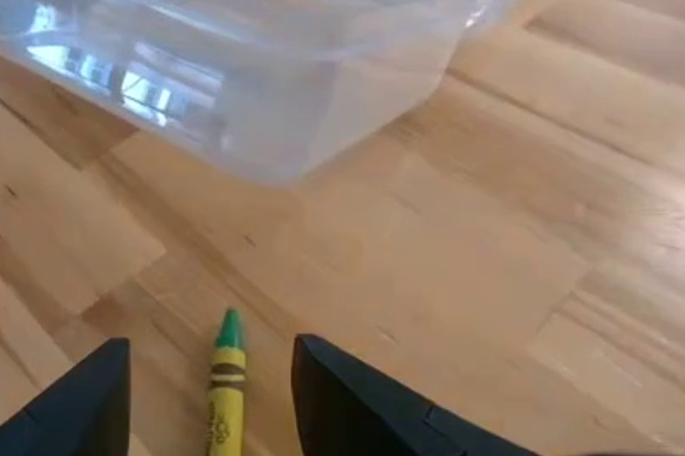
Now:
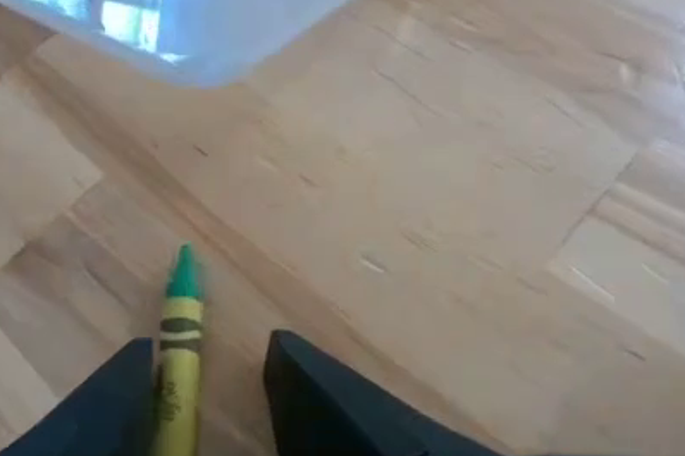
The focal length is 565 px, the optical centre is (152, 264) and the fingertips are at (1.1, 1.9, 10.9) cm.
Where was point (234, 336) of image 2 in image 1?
[274, 384]
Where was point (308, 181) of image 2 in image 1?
[334, 268]
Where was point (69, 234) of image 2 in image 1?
[136, 294]
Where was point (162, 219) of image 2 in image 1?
[214, 289]
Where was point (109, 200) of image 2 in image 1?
[171, 270]
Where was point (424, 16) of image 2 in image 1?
[422, 151]
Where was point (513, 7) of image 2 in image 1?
[492, 152]
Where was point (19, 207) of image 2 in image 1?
[94, 269]
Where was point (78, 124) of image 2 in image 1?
[145, 211]
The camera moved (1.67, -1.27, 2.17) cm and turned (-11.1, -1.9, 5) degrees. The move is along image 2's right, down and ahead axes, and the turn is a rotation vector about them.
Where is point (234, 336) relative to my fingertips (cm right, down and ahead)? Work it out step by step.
Match in image 1: (274, 384)
Lens distortion: small
With the camera's turn undone = (274, 384) rotated by (11.1, 1.9, -5) degrees = (296, 262)
Parallax in y = 262 − 336 = -74 px
Pixels from centre = 262 − 264 = -2 px
Depth = (focal length × move down − pixels from centre × move ahead) ÷ parallax = (565 × (-1.27) − (-2) × 2.17) ÷ (-74) = (-717.55 − (-4.34)) ÷ (-74) = -713.21 ÷ (-74) = 9.6 cm
Right of the camera = (x − centre x) × depth ÷ focal length = (234 − 152) × 9.6 ÷ 565 = 1.4 cm
Down from the camera = (y − centre y) × depth ÷ focal length = (336 − 264) × 9.6 ÷ 565 = 1.2 cm
From the fingertips = (right, down, depth) − fingertips = (1.4, 1.2, 9.6) − (1.1, 1.9, 10.9) = (0.3, -0.7, -1.3) cm
Would the fingertips close on that exact spot? maybe
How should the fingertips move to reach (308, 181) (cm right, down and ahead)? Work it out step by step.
Match in image 1: (334, 268)
Lens distortion: small
With the camera's turn undone = (334, 268) rotated by (11.1, 1.9, -5) degrees = (354, 139)
Parallax in x = 354 − 308 = 46 px
Pixels from centre = 354 − 152 = 202 px
Depth = (focal length × move right − pixels from centre × move ahead) ÷ parallax = (565 × 1.67 − 202 × 2.17) ÷ 46 = (943.55 − 438.34) ÷ 46 = 505.21 ÷ 46 = 11.0 cm
Right of the camera = (x − centre x) × depth ÷ focal length = (308 − 152) × 11.0 ÷ 565 = 3.0 cm
Down from the camera = (y − centre y) × depth ÷ focal length = (181 − 264) × 11.0 ÷ 565 = -1.6 cm
From the fingertips = (right, down, depth) − fingertips = (3.0, -1.6, 11.0) − (1.1, 1.9, 10.9) = (1.9, -3.5, 0.1) cm
Would the fingertips close on that exact spot? no
